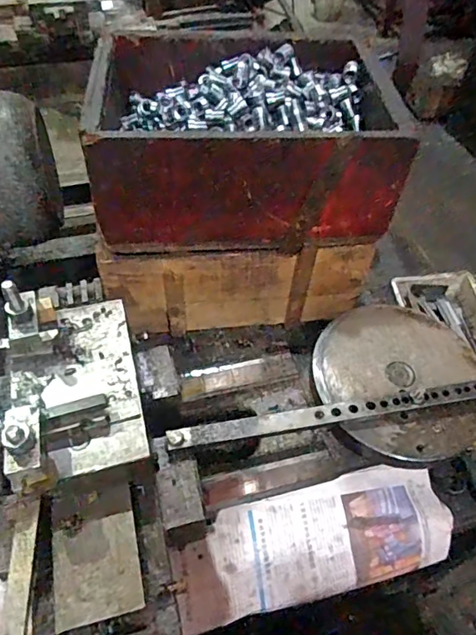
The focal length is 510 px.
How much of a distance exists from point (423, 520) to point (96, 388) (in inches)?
15.58

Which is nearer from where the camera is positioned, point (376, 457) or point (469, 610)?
point (376, 457)

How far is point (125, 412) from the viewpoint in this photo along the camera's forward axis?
45.4 cm

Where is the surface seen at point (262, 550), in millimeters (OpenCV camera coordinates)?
(26, 250, 551)

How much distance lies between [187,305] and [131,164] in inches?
8.75

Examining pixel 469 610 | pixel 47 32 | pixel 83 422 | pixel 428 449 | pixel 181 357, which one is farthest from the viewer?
pixel 469 610

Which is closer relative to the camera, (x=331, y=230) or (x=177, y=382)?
(x=177, y=382)

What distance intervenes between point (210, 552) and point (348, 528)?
0.154 m

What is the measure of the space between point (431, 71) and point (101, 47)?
2.333 m

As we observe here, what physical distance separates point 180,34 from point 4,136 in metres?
0.253

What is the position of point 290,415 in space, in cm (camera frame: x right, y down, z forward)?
(5.2, 9.6, 49.9)

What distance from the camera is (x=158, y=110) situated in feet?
2.093

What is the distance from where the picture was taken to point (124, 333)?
509 millimetres

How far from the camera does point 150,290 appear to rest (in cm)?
66.5

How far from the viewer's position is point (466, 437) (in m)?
0.523

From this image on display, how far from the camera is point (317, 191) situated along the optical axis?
56.8 centimetres

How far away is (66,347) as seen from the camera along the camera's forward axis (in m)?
0.489

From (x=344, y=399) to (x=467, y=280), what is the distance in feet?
1.196

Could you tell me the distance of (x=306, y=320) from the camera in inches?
29.67

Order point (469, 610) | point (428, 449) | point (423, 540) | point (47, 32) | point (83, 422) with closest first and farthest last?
point (83, 422) → point (428, 449) → point (423, 540) → point (47, 32) → point (469, 610)

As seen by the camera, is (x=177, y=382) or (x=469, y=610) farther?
(x=469, y=610)

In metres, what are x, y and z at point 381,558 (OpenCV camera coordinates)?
(0.159, 0.266, 0.567)

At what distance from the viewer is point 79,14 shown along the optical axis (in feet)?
3.345
